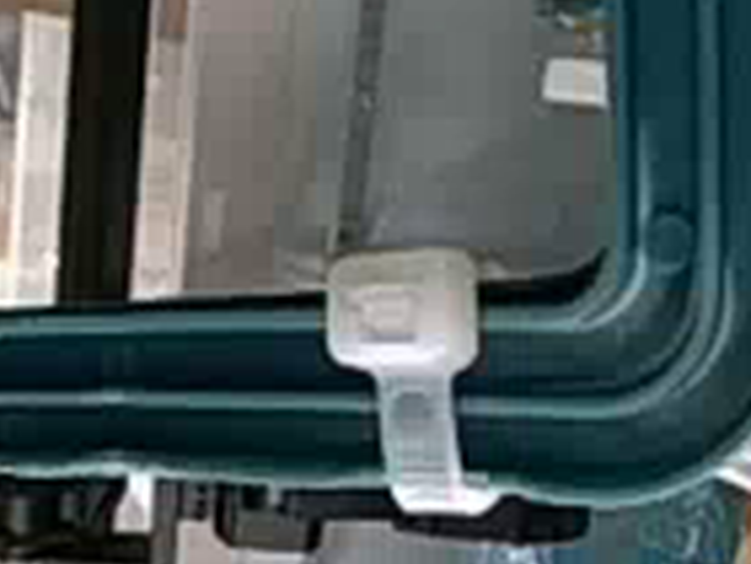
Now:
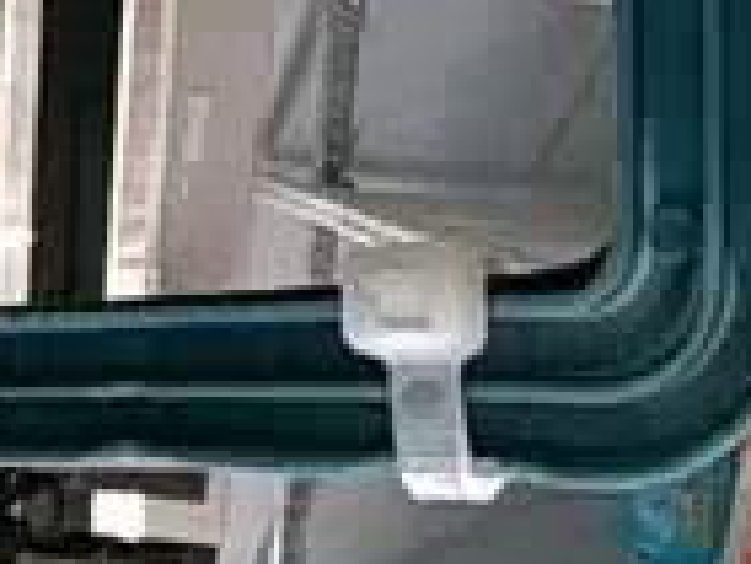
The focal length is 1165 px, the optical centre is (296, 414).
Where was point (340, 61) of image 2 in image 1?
[353, 150]
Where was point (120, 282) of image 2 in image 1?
hidden
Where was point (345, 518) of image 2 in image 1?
out of view
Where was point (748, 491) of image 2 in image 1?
out of view
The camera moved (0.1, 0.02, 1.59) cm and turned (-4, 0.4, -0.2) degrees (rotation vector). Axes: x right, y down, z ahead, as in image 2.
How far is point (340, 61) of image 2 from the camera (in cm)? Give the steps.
In image 1: (353, 150)
Lens distortion: small
Corrected for the turn = (353, 150) rotated by (4, -0.4, 0.2) degrees = (347, 63)
Parallax in x = 347 - 340 = 7 px, too small to triangulate
Depth by eye ≈ 60.5 cm
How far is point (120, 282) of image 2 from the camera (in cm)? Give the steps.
In image 1: hidden, so can't triangulate
Depth by eye ≈ 60.3 cm
